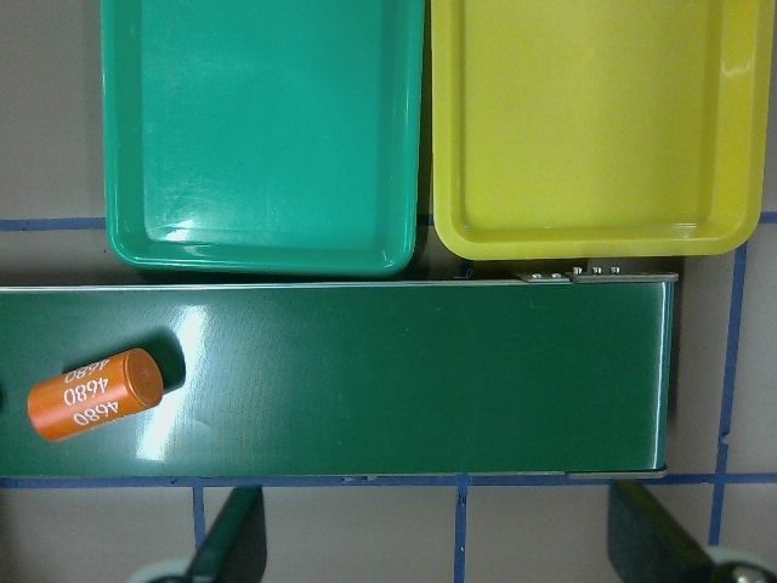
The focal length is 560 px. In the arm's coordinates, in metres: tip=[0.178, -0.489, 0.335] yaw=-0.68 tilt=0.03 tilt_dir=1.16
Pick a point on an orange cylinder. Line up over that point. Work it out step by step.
Orange cylinder: pixel (114, 388)
Going straight down, the gripper lands at: (410, 338)
Offset right in the picture ≈ -0.215 m
Offset up in the picture ≈ -0.028 m
Picture right, in the arm's axes = (cos(yaw), sin(yaw)) = (cos(-0.68), sin(-0.68)) = (0.778, -0.629)
Picture up, in the arm's axes = (-sin(yaw), cos(yaw)) = (0.629, 0.778)
Move = offset right × picture right + offset up × picture up = -0.215 × (0.778, -0.629) + (-0.028) × (0.629, 0.778) = (-0.185, 0.113) m
Target = tip + move = (0.178, -0.489) + (-0.185, 0.113) = (-0.007, -0.376) m
Length of the move = √((-0.185)² + 0.113²) = 0.217 m
Lined up already (within 0.02 m)? 0.217 ≥ 0.02, so no
